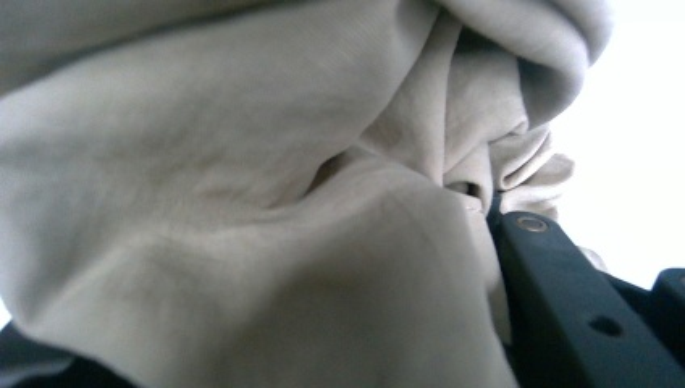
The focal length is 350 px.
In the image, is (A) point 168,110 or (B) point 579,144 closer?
(A) point 168,110

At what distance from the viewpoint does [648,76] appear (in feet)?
0.712

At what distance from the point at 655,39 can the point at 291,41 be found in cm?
25.8

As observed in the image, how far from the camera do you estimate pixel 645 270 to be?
22.6 cm

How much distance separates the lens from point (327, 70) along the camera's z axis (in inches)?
2.78

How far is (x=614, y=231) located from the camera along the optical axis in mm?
223

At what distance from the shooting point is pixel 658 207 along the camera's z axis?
223 mm

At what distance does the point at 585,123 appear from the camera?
217 mm

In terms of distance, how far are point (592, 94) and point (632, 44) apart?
3.9cm

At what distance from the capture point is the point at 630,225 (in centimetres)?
22.3

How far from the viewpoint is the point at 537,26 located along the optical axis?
79 millimetres

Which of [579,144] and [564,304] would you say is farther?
[579,144]

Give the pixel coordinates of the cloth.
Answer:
(244, 201)

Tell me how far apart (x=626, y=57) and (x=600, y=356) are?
24.2 centimetres

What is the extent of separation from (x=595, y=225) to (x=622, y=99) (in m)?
0.081

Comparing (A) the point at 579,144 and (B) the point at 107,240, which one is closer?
(B) the point at 107,240

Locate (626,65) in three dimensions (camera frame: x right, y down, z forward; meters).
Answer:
(0.176, -0.080, 0.216)

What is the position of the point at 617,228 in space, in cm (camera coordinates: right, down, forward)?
(17.7, 2.2, 22.3)
